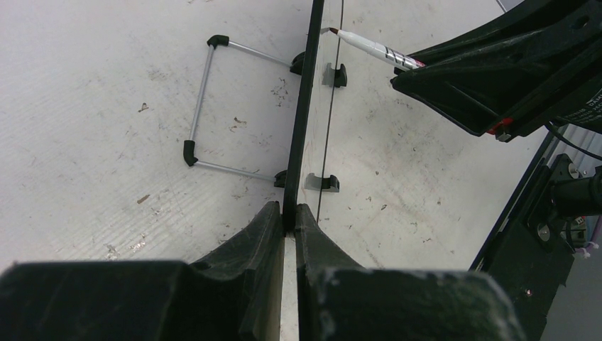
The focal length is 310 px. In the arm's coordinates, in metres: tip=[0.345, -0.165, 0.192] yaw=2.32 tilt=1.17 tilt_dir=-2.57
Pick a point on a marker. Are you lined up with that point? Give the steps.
Marker: at (377, 50)
Where the gripper would land, going straight down: (226, 231)
Gap right in the image: about 0.077 m
Gap up in the image: about 0.127 m
Image right, in the arm's axes = (cos(yaw), sin(yaw)) = (cos(2.32), sin(2.32)) = (-0.681, 0.732)
Image up, in the arm's axes = (-sin(yaw), cos(yaw)) = (-0.732, -0.681)
Move = gap right * image right + gap up * image up = 0.077 * (-0.681, 0.732) + 0.127 * (-0.732, -0.681) = (-0.145, -0.030) m
Goal = tip + move = (0.345, -0.165) + (-0.145, -0.030) = (0.200, -0.195) m
Distance to move = sqrt((-0.145)^2 + (-0.030)^2) = 0.148 m
Lined up (within 0.02 m)? 0.148 >= 0.02, so no
